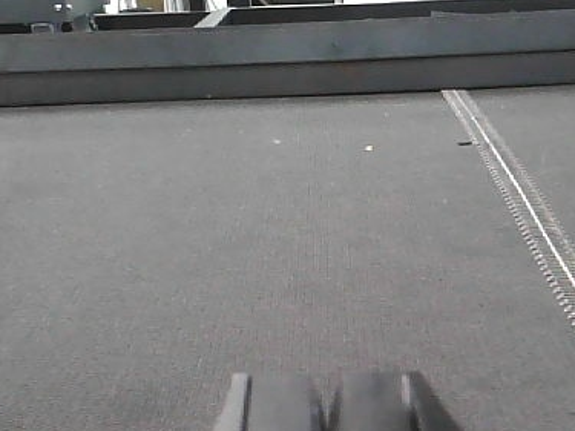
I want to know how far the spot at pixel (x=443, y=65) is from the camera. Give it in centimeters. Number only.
89.7

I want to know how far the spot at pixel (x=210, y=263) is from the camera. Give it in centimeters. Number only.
49.8

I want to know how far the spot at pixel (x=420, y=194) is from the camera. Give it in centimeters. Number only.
59.1

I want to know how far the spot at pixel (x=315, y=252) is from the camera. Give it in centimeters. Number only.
50.3

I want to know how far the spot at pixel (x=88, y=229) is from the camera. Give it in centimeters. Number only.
56.8

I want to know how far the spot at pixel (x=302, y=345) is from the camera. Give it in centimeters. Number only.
39.5

